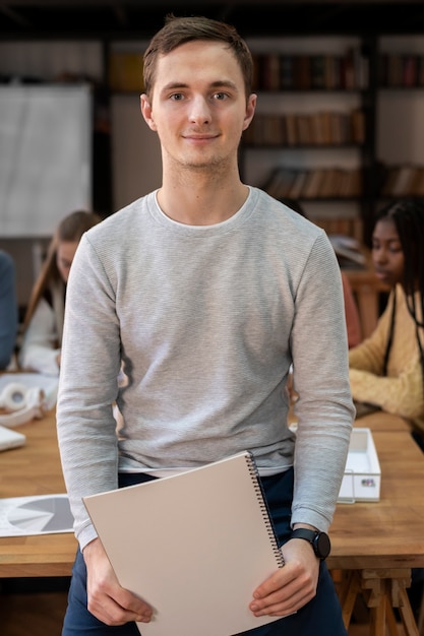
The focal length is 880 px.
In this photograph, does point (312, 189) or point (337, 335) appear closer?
point (337, 335)

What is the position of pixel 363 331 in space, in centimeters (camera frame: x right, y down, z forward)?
(89, 8, 520)

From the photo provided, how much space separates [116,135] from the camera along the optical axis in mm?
7039

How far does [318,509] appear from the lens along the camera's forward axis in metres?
1.47

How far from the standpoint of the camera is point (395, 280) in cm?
281

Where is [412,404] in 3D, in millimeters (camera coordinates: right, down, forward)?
(538, 233, 2375)

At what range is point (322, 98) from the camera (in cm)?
702

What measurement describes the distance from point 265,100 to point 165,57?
5697 mm

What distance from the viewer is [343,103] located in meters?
7.02

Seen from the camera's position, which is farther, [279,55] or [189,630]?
[279,55]

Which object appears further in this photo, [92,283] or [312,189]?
[312,189]

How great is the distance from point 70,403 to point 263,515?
0.40 metres

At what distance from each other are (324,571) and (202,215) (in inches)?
25.1

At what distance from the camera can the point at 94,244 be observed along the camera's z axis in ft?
4.96

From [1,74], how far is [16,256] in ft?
4.56

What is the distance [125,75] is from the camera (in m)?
6.77

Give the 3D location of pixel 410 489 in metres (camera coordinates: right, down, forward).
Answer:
(0.41, 0.36, 1.84)

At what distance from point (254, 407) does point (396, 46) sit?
6.10m

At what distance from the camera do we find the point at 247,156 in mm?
7055

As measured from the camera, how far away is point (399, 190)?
6.85 m

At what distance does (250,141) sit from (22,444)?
5.04 metres
